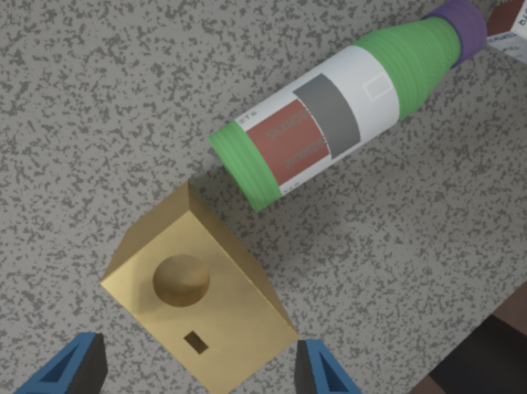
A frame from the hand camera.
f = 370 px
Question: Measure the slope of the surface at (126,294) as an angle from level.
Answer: approx. 0°

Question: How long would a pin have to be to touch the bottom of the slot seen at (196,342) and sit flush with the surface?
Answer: approx. 0.009 m

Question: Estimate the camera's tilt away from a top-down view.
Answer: approx. 17°

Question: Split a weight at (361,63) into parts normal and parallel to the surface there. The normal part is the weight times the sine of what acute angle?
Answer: approx. 50°

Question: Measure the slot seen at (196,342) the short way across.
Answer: approx. 0.005 m

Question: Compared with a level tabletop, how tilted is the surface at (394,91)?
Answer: approx. 9°

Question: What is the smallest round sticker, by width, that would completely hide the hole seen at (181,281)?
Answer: approx. 0.022 m

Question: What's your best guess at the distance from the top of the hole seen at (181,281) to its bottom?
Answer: approx. 0.009 m

